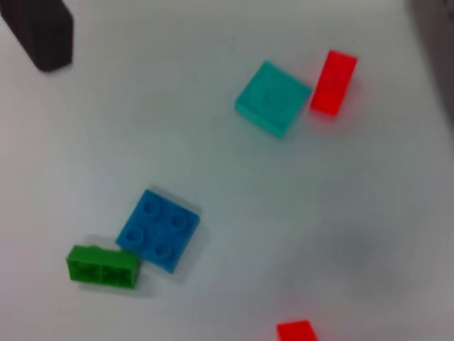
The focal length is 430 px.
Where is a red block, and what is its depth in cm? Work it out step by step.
Pixel: (339, 64)
Edge pixels: (323, 112), (344, 54)
Size in the image = √((344 - 323)² + (112 - 54)²) = 62 px
Physical size ≈ 3.1 cm
Depth = focal length × physical size / size in the image = 430 × 3.1 / 62 = 21.5 cm
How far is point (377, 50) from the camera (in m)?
0.253
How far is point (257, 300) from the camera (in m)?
0.208
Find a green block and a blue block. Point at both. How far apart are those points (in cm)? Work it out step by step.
Green block: pixel (92, 264), depth ≈ 20.5 cm
Blue block: pixel (159, 227), depth ≈ 20.8 cm
Offset across the image ≈ 3.5 cm
Depth offset = 20.8 - 20.5 = 0.3 cm
Distance = √(offset across the image² + depth offset²) = √(3.5² + 0.3²) = 3.5 cm
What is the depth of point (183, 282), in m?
0.210
